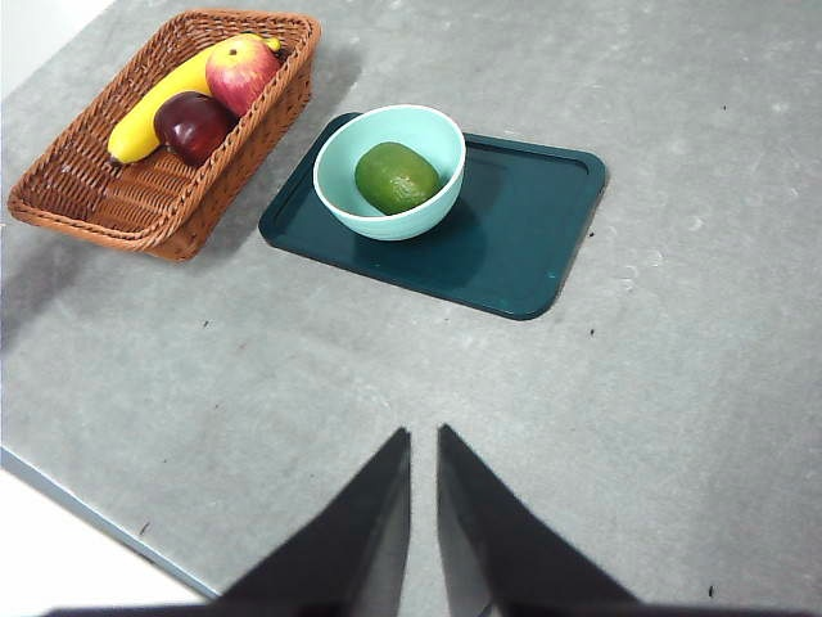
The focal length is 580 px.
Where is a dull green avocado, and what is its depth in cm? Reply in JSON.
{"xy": [396, 178], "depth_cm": 43.9}
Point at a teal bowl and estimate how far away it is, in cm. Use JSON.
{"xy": [332, 187], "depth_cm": 45.8}
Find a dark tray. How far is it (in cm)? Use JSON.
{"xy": [540, 246], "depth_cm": 44.3}
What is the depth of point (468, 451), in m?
0.109
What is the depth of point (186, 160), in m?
0.531
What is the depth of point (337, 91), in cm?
60.0
